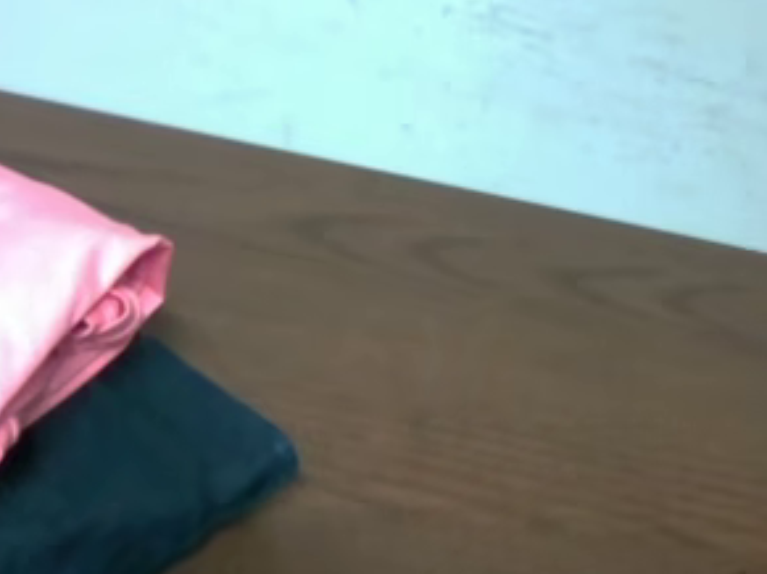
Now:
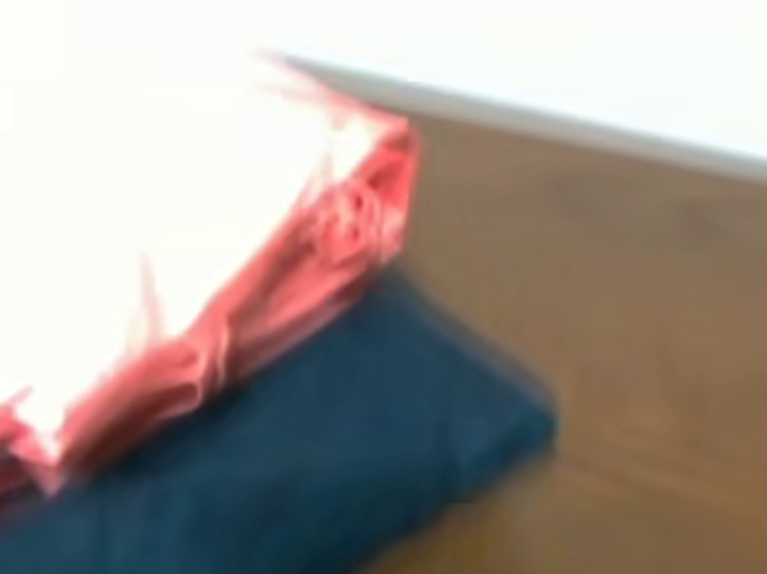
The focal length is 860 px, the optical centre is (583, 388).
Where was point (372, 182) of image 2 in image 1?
[132, 282]
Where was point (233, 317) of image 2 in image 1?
[20, 411]
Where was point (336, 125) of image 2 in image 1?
[98, 243]
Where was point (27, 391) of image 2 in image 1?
out of view
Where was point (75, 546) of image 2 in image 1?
out of view
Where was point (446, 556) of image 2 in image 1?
[213, 571]
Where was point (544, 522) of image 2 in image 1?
[293, 535]
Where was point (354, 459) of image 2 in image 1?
[130, 510]
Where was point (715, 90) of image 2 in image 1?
[448, 136]
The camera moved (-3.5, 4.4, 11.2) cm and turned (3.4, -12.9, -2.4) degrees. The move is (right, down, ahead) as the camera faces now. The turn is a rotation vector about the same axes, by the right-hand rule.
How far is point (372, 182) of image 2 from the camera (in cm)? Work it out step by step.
Same point in image 1: (132, 282)
Lens distortion: small
Corrected for the turn = (132, 282) rotated by (-3.4, 12.9, 2.4) degrees = (361, 327)
Parallax in y = 327 - 182 = 145 px
Pixels from centre = 327 - 388 = -61 px
Depth = (focal length · move down - pixels from centre · move ahead) / parallax = (860 · 4.4 - (-61) · 11.2) / 145 = (3784 - (-683.2)) / 145 = 4467.2 / 145 = 30.8 cm
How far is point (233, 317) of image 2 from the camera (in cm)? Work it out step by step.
Same point in image 1: (20, 411)
Lens distortion: small
Corrected for the turn = (20, 411) rotated by (-3.4, 12.9, 2.4) degrees = (262, 440)
Parallax in y = 440 - 317 = 123 px
Pixels from centre = 440 - 388 = 52 px
Depth = (focal length · move down - pixels from centre · move ahead) / parallax = (860 · 4.4 - 52 · 11.2) / 123 = (3784 - 582.4) / 123 = 3201.6 / 123 = 26.0 cm
